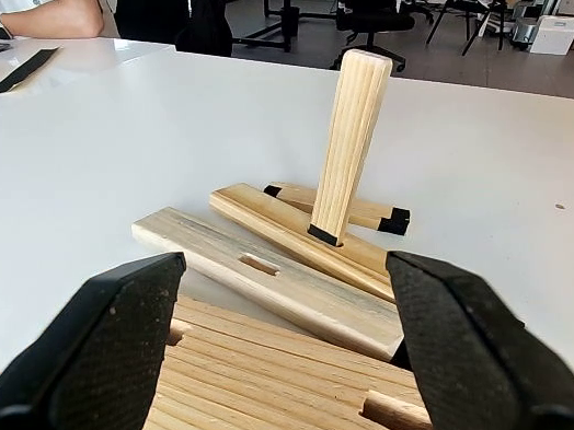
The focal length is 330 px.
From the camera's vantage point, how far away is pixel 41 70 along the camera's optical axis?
2.035 ft

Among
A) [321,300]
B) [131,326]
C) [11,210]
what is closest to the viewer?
[131,326]

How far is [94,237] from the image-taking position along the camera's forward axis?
0.27 m

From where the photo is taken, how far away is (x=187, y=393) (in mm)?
151

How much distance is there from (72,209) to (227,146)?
0.578 ft

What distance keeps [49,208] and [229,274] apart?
205mm

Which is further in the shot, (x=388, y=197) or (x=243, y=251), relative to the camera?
(x=388, y=197)

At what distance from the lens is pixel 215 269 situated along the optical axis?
0.724ft

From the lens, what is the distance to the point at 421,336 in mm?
77

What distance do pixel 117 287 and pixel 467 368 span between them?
0.225 feet

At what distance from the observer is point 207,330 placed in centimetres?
17.7

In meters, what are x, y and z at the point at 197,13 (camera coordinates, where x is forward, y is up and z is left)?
(1.175, 0.682, 0.305)

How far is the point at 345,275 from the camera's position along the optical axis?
22.2 cm

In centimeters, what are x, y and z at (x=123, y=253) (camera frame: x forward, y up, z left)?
(25.8, -3.1, 13.0)

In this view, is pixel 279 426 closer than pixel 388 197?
Yes

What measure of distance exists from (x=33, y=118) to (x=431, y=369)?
0.56 metres

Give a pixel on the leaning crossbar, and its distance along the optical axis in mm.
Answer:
[352,146], 206 mm

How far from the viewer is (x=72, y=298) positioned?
0.06 meters
